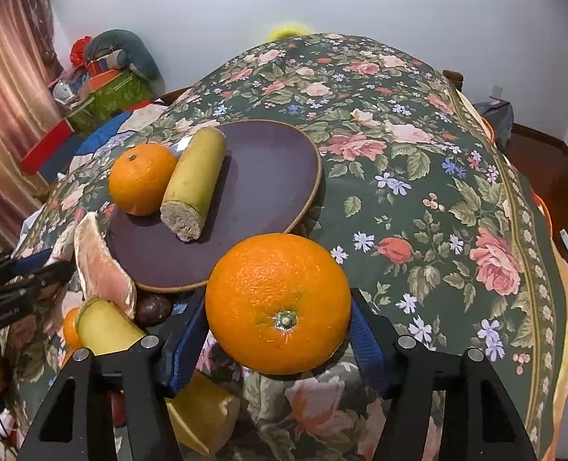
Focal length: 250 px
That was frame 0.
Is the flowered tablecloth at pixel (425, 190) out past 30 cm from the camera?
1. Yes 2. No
2. No
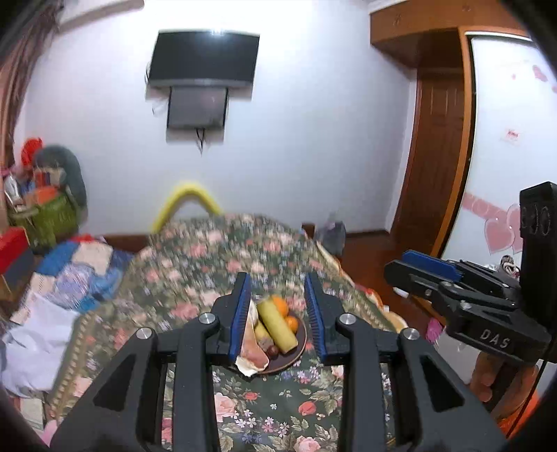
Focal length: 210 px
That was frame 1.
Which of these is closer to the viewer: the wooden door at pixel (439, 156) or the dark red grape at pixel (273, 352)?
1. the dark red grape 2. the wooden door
1. the dark red grape
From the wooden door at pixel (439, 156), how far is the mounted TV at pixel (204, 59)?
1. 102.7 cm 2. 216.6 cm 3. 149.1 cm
2. 216.6 cm
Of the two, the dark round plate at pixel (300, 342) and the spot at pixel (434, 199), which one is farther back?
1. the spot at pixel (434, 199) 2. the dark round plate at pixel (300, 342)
1. the spot at pixel (434, 199)
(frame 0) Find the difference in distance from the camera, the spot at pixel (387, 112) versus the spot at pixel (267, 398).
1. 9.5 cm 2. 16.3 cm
2. 16.3 cm
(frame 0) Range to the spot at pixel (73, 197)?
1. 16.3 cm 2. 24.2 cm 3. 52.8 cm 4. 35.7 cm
2. 24.2 cm
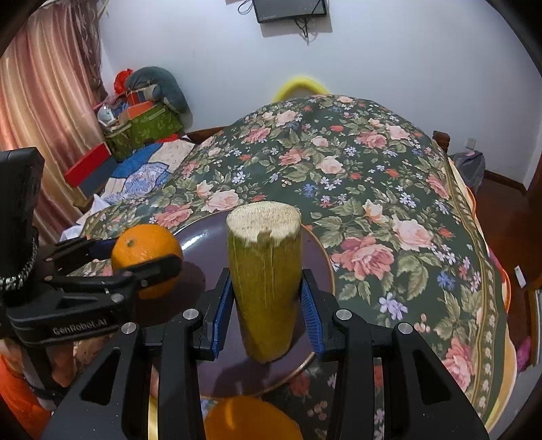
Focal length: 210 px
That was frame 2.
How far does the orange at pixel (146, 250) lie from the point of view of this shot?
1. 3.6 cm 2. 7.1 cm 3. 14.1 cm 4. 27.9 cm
3. 14.1 cm
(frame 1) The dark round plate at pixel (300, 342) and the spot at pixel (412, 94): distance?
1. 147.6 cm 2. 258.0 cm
2. 258.0 cm
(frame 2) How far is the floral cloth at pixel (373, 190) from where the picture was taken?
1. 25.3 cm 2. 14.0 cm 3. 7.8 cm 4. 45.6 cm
1. 25.3 cm
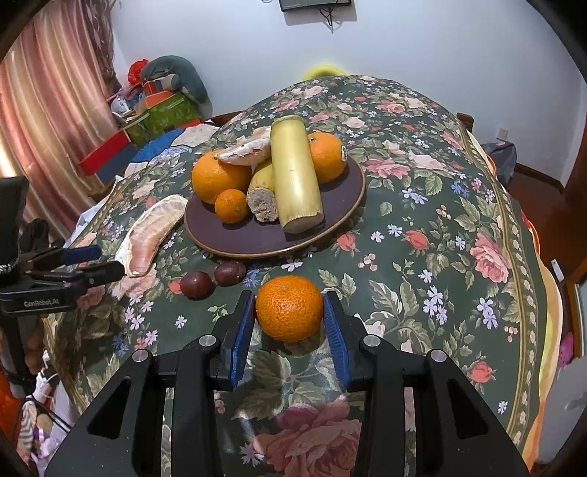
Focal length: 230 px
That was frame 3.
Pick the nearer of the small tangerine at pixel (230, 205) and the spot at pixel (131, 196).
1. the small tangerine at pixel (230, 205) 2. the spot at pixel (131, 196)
1. the small tangerine at pixel (230, 205)
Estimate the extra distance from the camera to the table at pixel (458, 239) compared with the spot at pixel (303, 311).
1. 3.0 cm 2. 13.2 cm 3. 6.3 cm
3. 6.3 cm
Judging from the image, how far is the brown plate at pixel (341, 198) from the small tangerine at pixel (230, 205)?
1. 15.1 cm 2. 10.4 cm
2. 10.4 cm
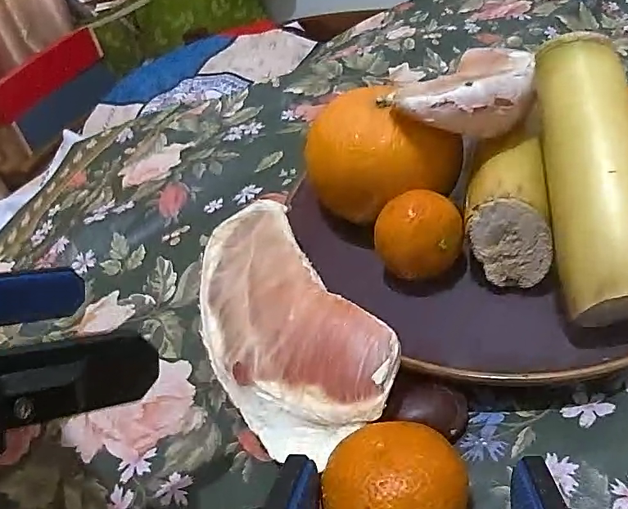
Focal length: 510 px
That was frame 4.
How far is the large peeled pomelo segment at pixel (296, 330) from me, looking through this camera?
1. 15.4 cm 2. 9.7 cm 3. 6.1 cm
1. 15.4 cm
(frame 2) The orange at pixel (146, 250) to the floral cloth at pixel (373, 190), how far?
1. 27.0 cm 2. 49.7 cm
1. 27.0 cm
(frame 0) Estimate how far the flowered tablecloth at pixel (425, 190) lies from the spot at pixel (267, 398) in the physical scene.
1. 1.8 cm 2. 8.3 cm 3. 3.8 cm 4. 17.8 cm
4. 17.8 cm
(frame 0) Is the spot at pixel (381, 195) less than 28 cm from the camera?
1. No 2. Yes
2. Yes
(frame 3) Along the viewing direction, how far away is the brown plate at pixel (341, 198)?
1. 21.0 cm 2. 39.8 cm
1. 21.0 cm
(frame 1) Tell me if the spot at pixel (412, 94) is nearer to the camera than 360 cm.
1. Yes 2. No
1. Yes
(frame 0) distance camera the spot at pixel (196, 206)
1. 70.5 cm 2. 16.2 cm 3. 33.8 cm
2. 16.2 cm
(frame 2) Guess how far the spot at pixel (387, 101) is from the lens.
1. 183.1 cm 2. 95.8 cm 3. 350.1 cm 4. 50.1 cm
2. 95.8 cm
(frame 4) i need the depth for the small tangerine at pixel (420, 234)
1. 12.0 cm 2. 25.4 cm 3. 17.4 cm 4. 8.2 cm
3. 17.4 cm
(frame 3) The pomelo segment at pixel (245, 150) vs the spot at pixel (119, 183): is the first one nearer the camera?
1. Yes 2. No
1. Yes
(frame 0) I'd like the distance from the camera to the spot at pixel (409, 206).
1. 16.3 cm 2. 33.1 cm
1. 16.3 cm
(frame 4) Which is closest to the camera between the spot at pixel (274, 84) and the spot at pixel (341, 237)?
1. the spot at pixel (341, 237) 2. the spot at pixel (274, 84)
1. the spot at pixel (341, 237)
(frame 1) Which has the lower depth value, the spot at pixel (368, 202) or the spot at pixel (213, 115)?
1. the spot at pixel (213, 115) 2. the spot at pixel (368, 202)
1. the spot at pixel (213, 115)
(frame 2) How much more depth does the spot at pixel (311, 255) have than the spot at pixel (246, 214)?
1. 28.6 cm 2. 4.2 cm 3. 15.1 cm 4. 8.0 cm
4. 8.0 cm
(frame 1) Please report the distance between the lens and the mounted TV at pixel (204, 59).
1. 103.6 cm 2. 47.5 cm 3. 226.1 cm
1. 103.6 cm
